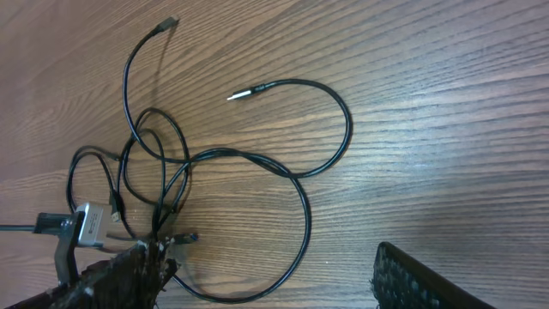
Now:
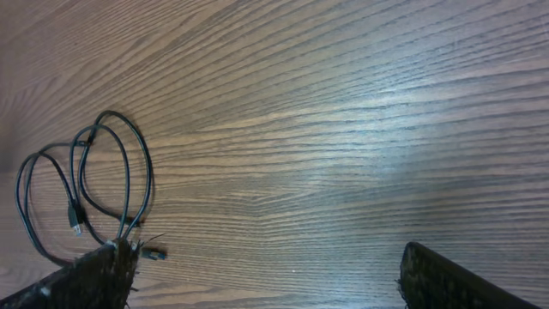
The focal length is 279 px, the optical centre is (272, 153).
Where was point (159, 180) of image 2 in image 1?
[200, 177]
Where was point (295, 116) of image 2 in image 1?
[330, 117]
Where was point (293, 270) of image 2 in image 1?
[326, 261]
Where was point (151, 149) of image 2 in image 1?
[193, 148]
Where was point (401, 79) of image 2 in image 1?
[431, 82]
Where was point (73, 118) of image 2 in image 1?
[122, 120]
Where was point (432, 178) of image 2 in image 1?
[462, 173]
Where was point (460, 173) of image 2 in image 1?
[489, 169]
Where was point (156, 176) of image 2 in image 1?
[196, 173]
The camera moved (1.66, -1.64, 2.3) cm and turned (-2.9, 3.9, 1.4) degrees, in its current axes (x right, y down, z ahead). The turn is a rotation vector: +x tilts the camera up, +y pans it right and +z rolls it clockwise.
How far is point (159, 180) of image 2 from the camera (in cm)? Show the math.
Match in image 1: (200, 177)
Lens distortion: small
Without the rotation = (200, 177) rotated by (2.9, -3.9, -1.4) degrees = (180, 165)
Parallax in x = 180 - 159 = 21 px
Pixels from centre = 180 - 272 = -92 px
Depth = (focal length * move right - pixels from centre * move ahead) / parallax = (279 * 1.66 - (-92) * 2.3) / 21 = (463.14 - (-211.6)) / 21 = 674.74 / 21 = 32.1 cm
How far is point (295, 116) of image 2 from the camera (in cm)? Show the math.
Match in image 1: (330, 117)
Lens distortion: small
Without the rotation = (330, 117) rotated by (2.9, -3.9, -1.4) degrees = (310, 102)
Parallax in x = 310 - 295 = 15 px
Pixels from centre = 310 - 272 = 38 px
Depth = (focal length * move right - pixels from centre * move ahead) / parallax = (279 * 1.66 - 38 * 2.3) / 15 = (463.14 - 87.4) / 15 = 375.74 / 15 = 25.0 cm
